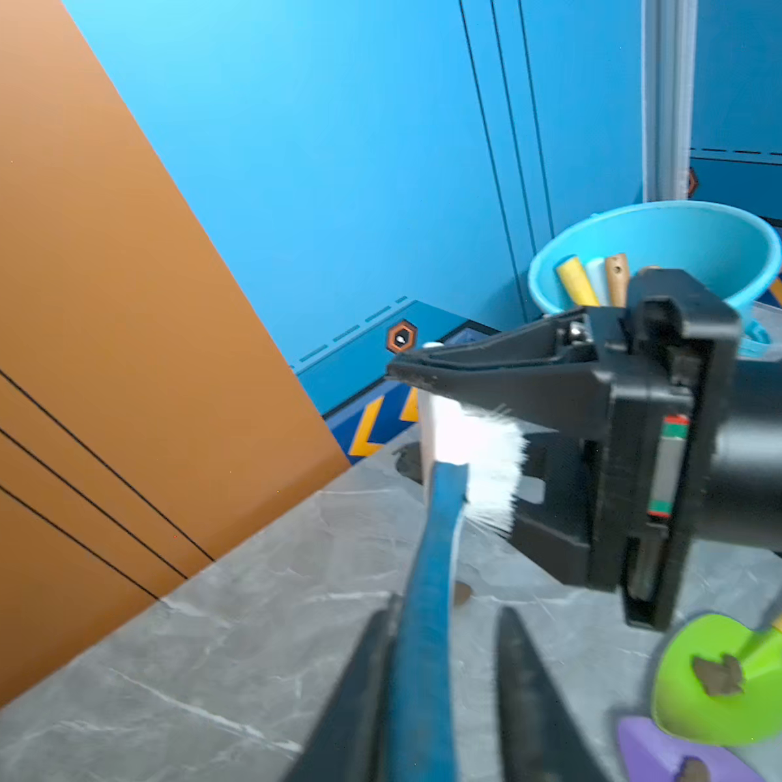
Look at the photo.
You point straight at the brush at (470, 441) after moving 8 millimetres right and 8 millimetres up.
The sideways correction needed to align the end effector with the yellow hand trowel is 203 millimetres right.
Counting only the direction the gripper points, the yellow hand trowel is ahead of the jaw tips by 107 millimetres.
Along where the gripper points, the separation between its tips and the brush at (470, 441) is 57 millimetres.
